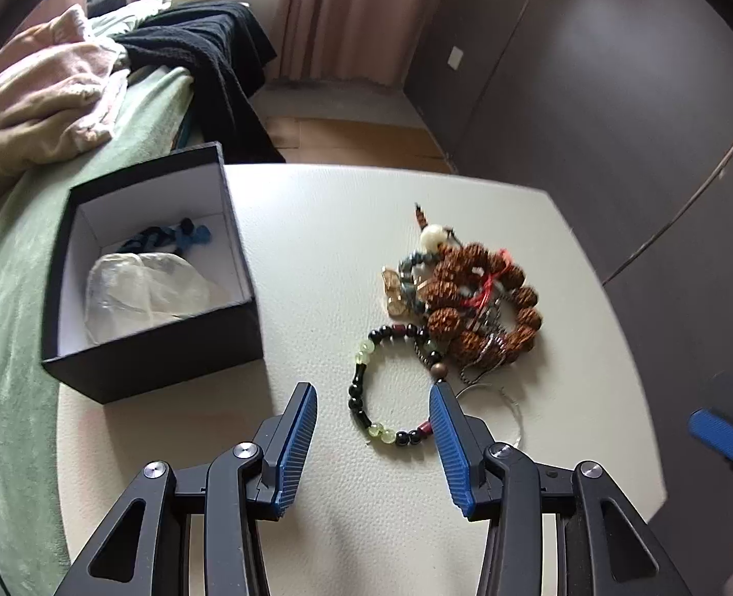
**Question:** closest to cam between the spot at column 272, row 198 and the spot at column 580, row 156?
**Answer:** The spot at column 272, row 198

**Question:** Depth of the spot at column 187, row 220 minus depth of the spot at column 340, row 523? [cm]
**Answer:** 5.2 centimeters

**Question:** For this image, determine the depth of the spot at column 103, row 362. [cm]
**Answer:** 9.1 centimeters

**Question:** Which is farther away in this picture, the spot at column 382, row 72 or the spot at column 172, row 146?
**Answer:** The spot at column 382, row 72

